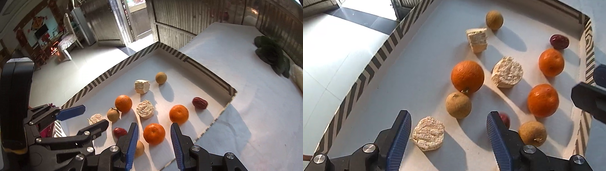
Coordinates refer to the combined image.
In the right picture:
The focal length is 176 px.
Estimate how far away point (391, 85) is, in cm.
18.8
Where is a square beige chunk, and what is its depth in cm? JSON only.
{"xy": [477, 39], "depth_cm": 18.4}
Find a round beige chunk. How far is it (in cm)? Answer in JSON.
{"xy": [507, 73], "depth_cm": 16.9}
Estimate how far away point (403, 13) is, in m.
1.238
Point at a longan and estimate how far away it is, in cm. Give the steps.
Location: (458, 105)
Opposite edges: (446, 99), (470, 111)
Size in pixels = √((470 - 446)² + (111 - 99)²) = 27 px
Actual size ≈ 2.5 cm
Depth = focal length × actual size / size in pixels = 176 × 2.5 / 27 = 16.3 cm
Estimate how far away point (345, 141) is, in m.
0.158
